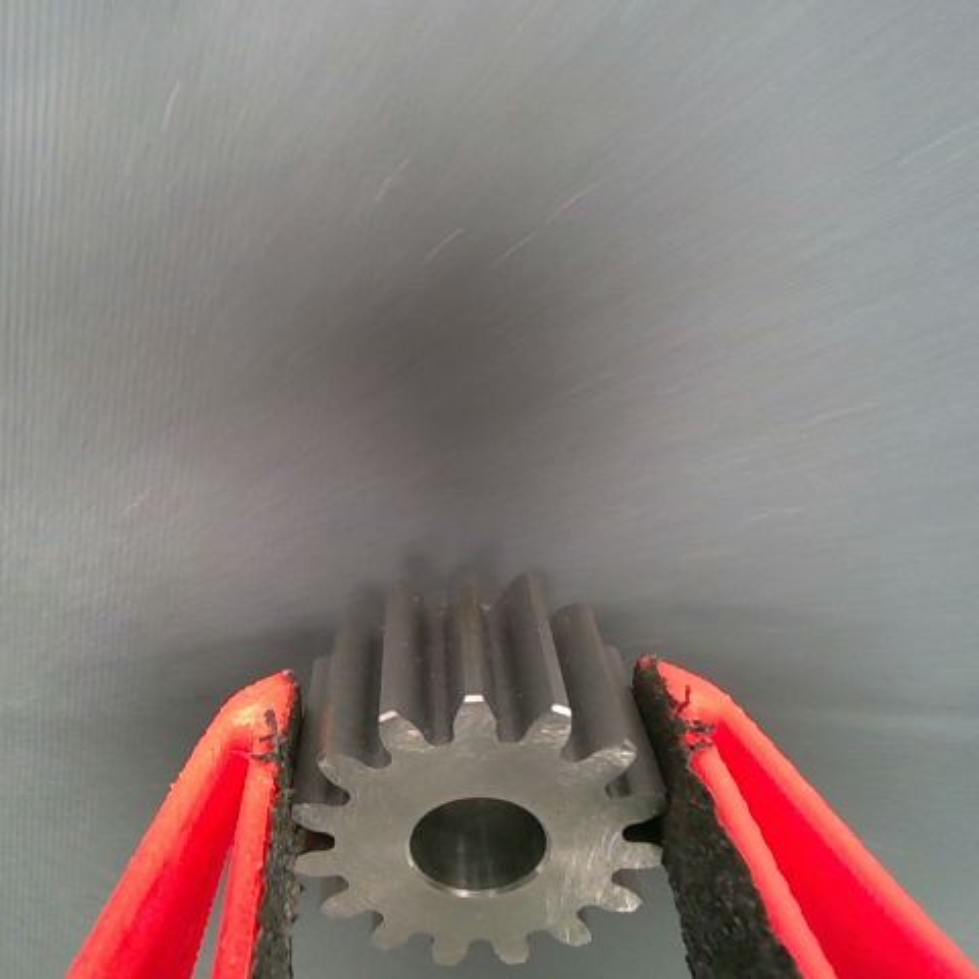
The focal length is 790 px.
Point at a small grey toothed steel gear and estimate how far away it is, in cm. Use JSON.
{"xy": [476, 763], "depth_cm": 7.8}
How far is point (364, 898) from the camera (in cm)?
8.7
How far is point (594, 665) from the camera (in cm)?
8.8
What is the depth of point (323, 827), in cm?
8.2
